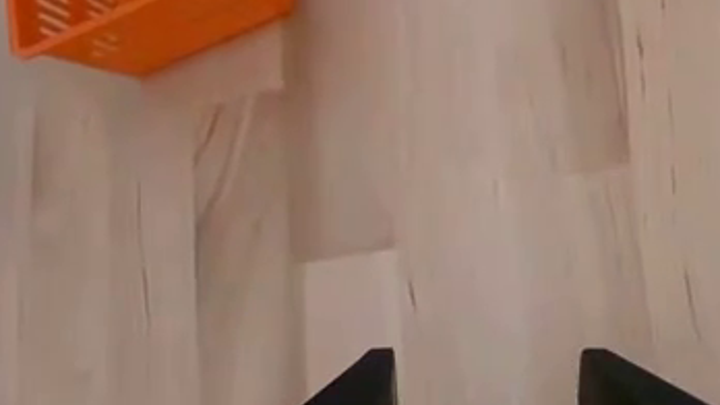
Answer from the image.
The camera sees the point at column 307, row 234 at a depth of 0.28 m.
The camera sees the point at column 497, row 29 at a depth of 0.27 m.
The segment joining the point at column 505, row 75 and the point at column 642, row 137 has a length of 0.06 m.
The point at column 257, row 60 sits 0.31 m from the camera.
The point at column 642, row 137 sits 0.24 m from the camera.
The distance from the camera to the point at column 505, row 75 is 0.27 m.
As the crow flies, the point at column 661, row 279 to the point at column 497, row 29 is 0.12 m.
